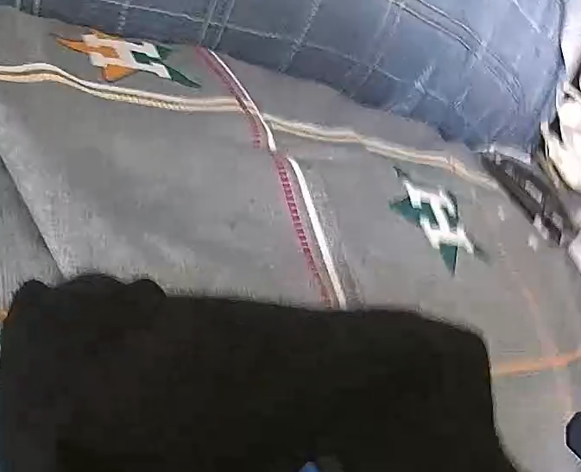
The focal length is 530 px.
Operator: Given pixel [120, 288] and pixel [556, 436], return the one closer to the camera.
Robot: Pixel [120, 288]
Operator: Say the depth of pixel [84, 31].
Robot: Around 364 millimeters
Operator: Say whether pixel [59, 184] is located less than 400 millimeters from the camera that shot this. (yes/no)
Robot: Yes
Operator: Quick one: depth of pixel [337, 74]?
Robot: Around 503 millimeters
Operator: Tell me if pixel [203, 201] is farther away than pixel [287, 48]. (yes/no)
Robot: No
Operator: What's the as-the-crow-flies distance from pixel [203, 201] to pixel [337, 74]?
Robot: Around 284 millimeters
Operator: need distance pixel [120, 288] to pixel [287, 48]
Robot: Around 328 millimeters
Operator: What is the distance between pixel [84, 31] and pixel [556, 436], measured point to point?
Robot: Around 462 millimeters
